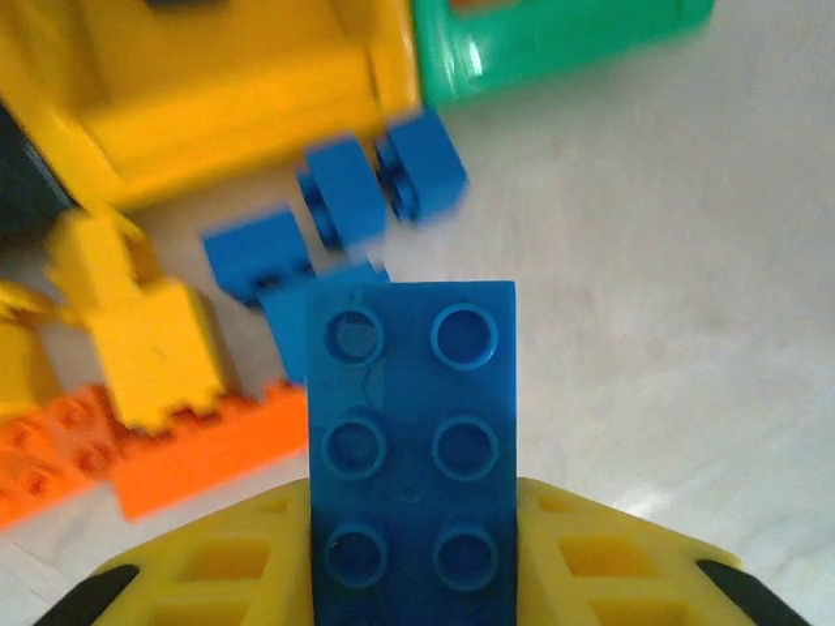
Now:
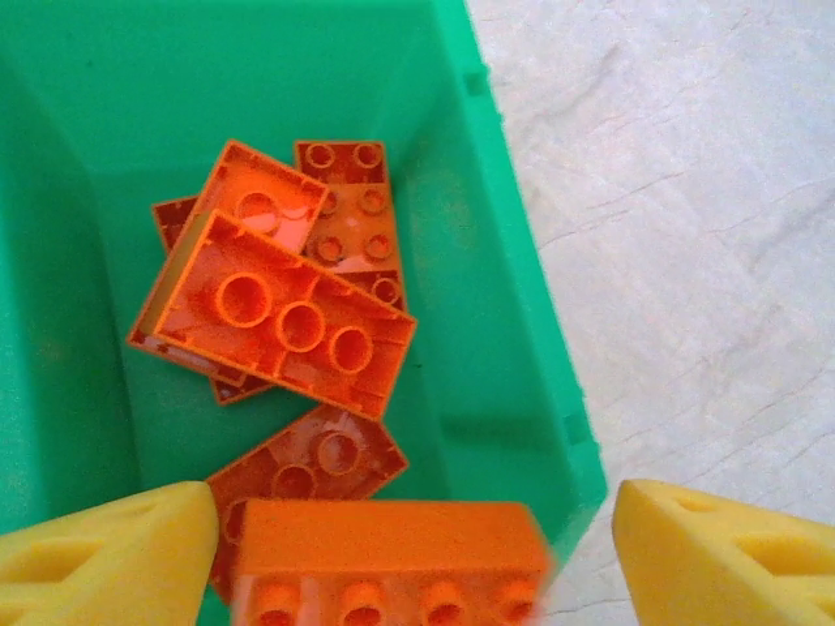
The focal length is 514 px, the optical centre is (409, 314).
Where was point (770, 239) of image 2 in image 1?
out of view
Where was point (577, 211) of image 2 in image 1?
out of view
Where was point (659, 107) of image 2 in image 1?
out of view
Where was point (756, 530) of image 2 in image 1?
on the gripper
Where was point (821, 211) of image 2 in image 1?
out of view
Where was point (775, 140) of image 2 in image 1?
out of view
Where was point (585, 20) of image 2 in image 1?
out of view
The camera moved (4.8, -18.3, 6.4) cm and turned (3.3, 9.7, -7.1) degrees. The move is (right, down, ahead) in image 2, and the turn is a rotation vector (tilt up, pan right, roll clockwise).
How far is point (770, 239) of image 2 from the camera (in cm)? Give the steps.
Same point in image 1: out of view, so can't triangulate
Estimated depth ≈ 25.6 cm
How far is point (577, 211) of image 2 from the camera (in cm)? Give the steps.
Same point in image 1: out of view, so can't triangulate
Estimated depth ≈ 22.6 cm
